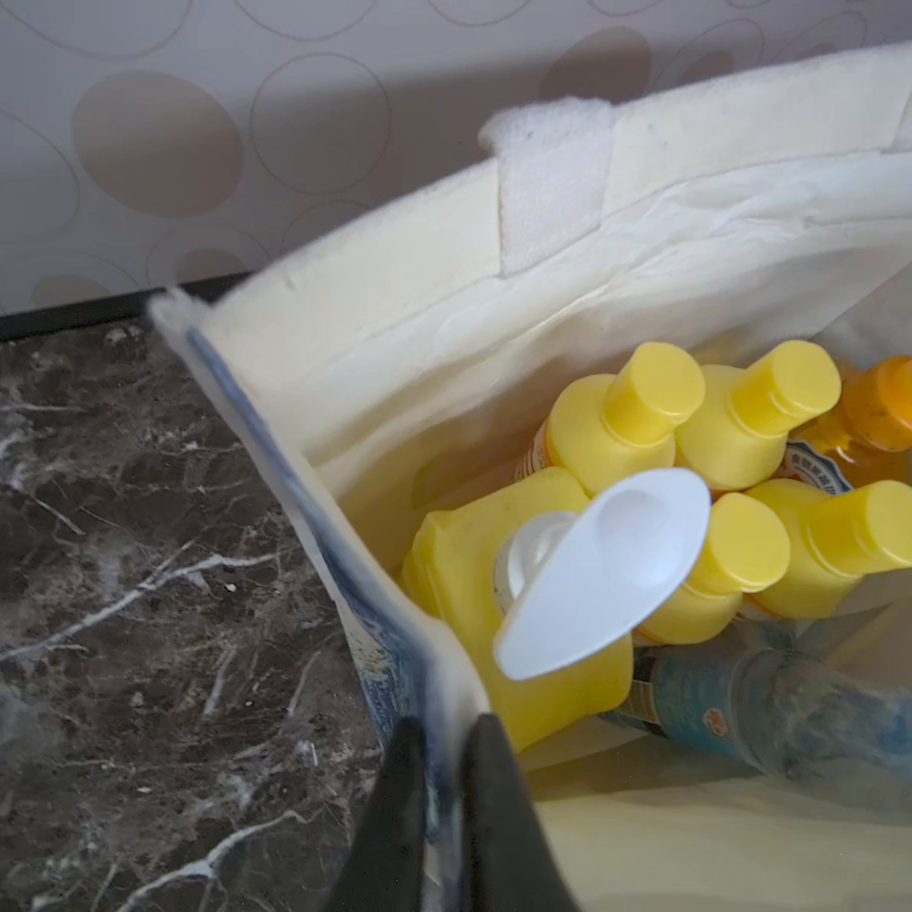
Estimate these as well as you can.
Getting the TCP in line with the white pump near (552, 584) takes 2.1 cm right and 2.1 cm up.
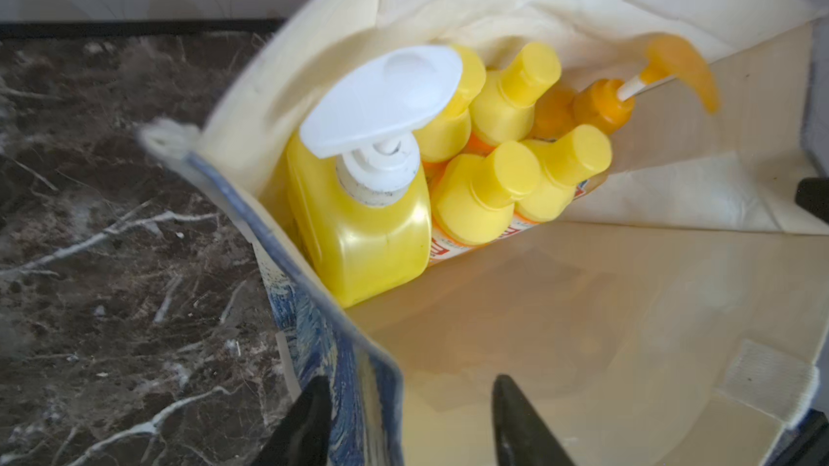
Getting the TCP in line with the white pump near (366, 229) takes 2.0 cm left and 1.0 cm up.
